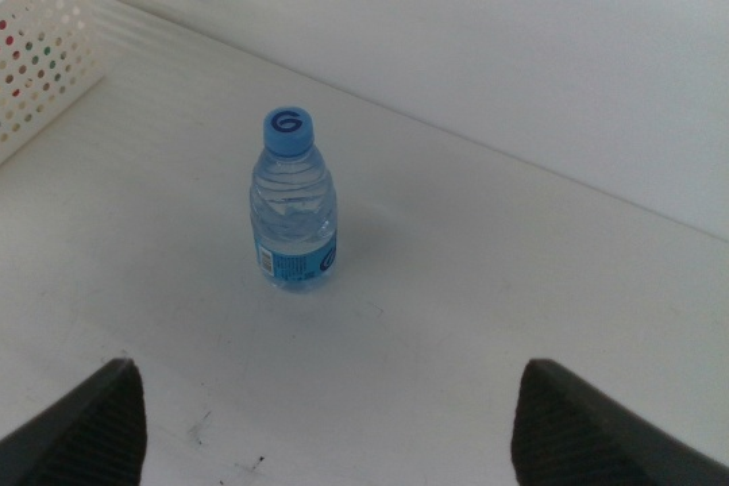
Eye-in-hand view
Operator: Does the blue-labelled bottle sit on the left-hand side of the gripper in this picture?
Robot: yes
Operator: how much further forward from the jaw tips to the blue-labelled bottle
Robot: 11.4 inches
